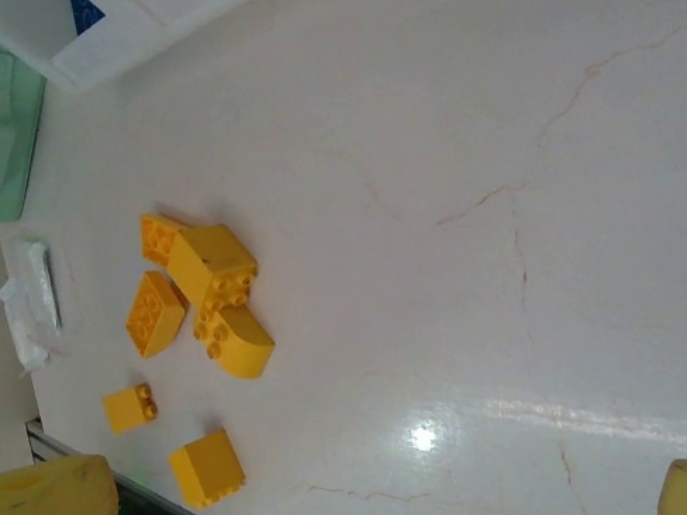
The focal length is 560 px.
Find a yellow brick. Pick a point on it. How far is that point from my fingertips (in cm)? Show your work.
Where the fingertips would meet: at (388, 484), depth ~ 9.4 cm
Yellow brick: at (206, 466), depth ~ 36.8 cm
Ahead = object depth - fingertip depth = 36.8 - 9.4 = 27.4 cm
Right of the fingertips ~ -11.8 cm
Down from the fingertips ~ 8.6 cm
Straight-line distance = sqrt(ahead**2 + right**2 + down**2) = sqrt(27.4**2 + (-11.8)**2 + 8.6**2) = 31.0 cm
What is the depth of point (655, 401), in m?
0.19
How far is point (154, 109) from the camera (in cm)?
36.6
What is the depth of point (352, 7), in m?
0.24
